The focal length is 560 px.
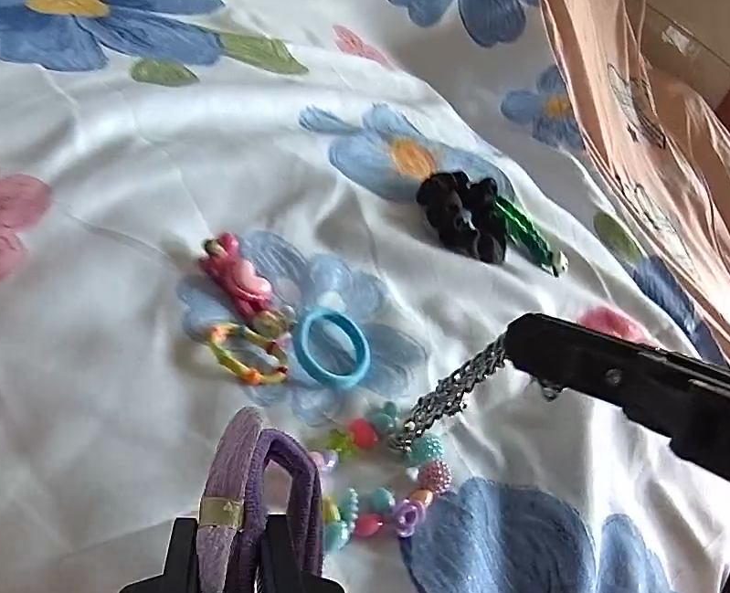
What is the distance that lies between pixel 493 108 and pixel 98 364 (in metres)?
0.62

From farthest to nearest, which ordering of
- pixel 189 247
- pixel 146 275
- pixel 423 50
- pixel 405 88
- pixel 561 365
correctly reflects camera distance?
pixel 423 50 > pixel 405 88 > pixel 189 247 > pixel 146 275 > pixel 561 365

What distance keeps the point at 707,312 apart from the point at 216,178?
0.64m

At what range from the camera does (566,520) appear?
0.21 m

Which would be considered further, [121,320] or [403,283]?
[403,283]

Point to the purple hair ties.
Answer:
(267,497)

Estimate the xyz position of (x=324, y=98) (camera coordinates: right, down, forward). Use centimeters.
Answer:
(-2.5, -15.8, 43.1)

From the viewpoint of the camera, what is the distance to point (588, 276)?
1.371ft

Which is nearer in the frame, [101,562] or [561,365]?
[101,562]

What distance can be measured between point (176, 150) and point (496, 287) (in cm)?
19.9

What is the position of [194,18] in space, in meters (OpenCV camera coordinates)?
(-0.135, -0.253, 0.444)

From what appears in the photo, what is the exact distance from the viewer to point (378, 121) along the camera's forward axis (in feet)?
1.48

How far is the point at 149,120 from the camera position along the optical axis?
30.2cm

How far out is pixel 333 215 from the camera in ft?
1.02

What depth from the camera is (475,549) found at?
189 millimetres

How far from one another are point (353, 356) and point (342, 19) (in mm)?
500

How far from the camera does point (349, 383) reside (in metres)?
0.23

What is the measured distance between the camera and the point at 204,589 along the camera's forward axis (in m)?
0.10
